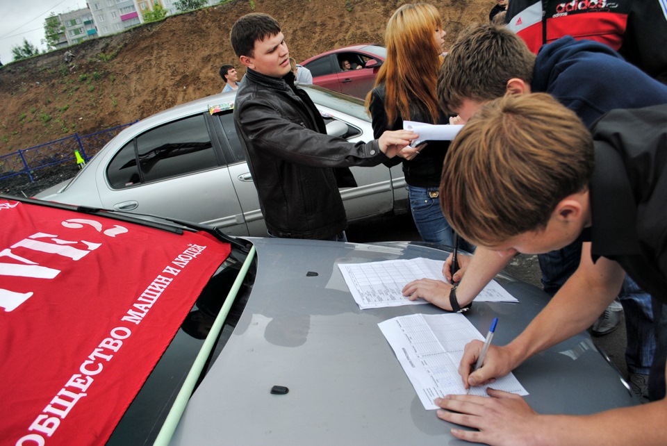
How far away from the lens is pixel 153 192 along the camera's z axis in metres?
3.61

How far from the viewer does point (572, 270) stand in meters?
2.04

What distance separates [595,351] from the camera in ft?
4.59

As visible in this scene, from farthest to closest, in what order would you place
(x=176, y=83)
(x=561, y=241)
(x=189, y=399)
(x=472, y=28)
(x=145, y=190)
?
(x=176, y=83) > (x=145, y=190) > (x=472, y=28) > (x=189, y=399) > (x=561, y=241)

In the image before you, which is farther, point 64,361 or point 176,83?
point 176,83

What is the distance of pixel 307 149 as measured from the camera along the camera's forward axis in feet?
6.40

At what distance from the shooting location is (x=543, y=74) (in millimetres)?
1472

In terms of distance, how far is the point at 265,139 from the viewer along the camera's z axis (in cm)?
202

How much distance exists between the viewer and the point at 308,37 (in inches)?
640

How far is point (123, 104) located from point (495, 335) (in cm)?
1817

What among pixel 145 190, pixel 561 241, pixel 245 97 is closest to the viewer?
pixel 561 241

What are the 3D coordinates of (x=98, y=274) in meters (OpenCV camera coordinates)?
(-0.80, 0.17, 1.54)

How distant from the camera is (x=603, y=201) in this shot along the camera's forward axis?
893 mm

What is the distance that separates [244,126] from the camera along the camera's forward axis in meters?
2.06

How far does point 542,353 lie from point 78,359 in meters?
1.32

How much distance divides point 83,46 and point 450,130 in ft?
66.0

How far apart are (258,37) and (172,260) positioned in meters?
1.13

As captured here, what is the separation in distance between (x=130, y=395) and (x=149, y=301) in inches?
14.4

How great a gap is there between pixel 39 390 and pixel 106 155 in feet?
10.0

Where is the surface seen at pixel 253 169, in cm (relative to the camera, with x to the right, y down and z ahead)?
(-39, -26, 222)

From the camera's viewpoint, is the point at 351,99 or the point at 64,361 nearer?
the point at 64,361

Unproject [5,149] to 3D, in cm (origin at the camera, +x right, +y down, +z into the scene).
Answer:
(-1253, -280, 1730)

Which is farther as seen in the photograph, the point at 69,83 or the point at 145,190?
the point at 69,83
